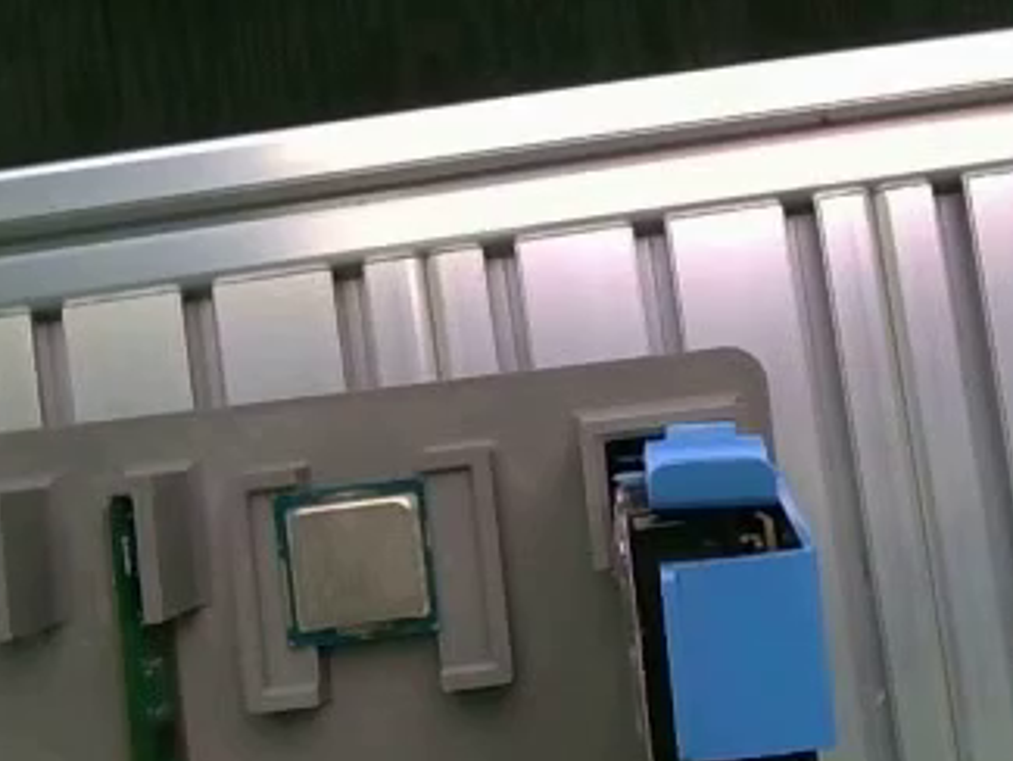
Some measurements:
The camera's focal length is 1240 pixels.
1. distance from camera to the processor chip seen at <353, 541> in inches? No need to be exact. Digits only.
12
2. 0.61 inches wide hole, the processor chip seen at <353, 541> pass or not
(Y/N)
N.
